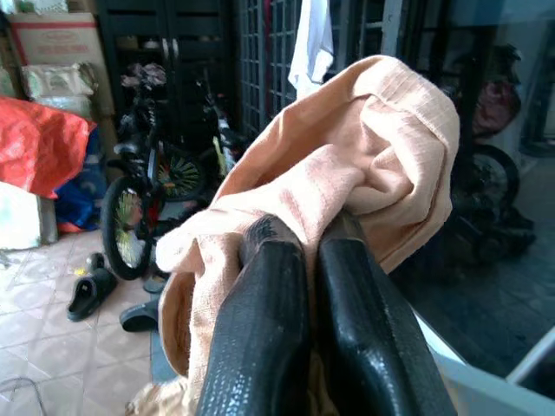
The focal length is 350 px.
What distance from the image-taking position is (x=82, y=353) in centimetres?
111.9

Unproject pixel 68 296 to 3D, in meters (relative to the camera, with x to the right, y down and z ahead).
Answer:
(-0.796, 0.362, 1.350)

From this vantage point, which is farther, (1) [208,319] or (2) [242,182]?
(2) [242,182]

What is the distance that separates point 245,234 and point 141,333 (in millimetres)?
1256

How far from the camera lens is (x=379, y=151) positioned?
0.114m

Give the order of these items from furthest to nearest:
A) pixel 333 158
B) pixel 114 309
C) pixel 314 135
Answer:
pixel 114 309 → pixel 314 135 → pixel 333 158

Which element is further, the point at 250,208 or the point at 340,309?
the point at 250,208

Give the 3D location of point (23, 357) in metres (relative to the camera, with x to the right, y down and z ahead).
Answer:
(-0.793, 0.487, 1.110)

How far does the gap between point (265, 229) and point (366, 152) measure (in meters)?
0.050

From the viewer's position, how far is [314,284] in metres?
0.073

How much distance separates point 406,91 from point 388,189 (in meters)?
0.031

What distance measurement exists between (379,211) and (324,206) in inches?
1.13

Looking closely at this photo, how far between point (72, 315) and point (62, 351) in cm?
13.5

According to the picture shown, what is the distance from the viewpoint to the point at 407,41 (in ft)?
3.031

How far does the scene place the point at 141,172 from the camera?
1510 millimetres

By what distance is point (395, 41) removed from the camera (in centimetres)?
90.8

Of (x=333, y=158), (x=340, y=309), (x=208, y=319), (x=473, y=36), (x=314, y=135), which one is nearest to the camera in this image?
(x=340, y=309)

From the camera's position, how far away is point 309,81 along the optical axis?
3.975ft

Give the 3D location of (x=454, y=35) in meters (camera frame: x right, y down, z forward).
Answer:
(0.500, -0.467, 0.986)

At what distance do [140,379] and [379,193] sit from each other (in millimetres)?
1151

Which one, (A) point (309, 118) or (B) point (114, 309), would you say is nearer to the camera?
(A) point (309, 118)

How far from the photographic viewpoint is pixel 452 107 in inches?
4.24

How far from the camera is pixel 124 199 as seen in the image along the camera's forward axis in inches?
53.97
